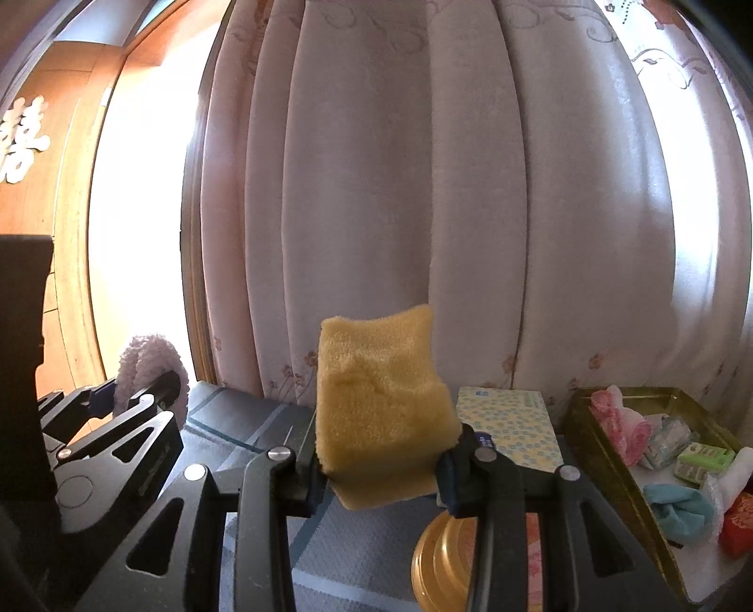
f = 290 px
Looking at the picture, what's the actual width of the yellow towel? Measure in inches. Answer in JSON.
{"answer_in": 1.5}
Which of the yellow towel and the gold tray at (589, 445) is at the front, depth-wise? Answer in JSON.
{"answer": "yellow towel"}
